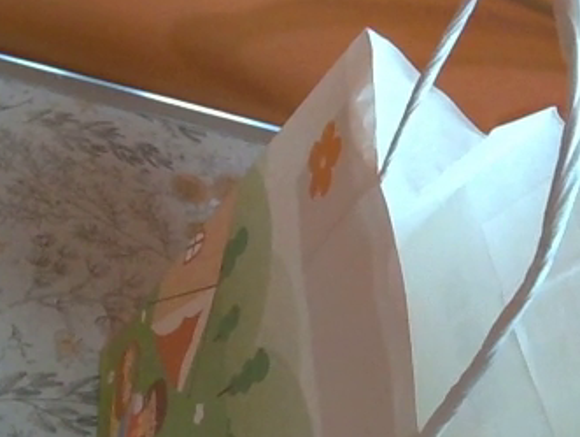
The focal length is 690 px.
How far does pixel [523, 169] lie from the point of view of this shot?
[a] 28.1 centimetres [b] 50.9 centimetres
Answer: [a] 28.1 centimetres
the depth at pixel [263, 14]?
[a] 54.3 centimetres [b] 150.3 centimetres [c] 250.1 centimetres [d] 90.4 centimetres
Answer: [a] 54.3 centimetres
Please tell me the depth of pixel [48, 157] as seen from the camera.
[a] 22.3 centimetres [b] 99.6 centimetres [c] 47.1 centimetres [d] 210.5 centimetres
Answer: [c] 47.1 centimetres
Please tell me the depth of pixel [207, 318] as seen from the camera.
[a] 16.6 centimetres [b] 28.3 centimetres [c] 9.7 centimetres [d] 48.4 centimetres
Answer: [b] 28.3 centimetres
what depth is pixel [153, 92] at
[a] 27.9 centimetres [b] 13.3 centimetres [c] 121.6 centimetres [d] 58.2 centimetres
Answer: [d] 58.2 centimetres
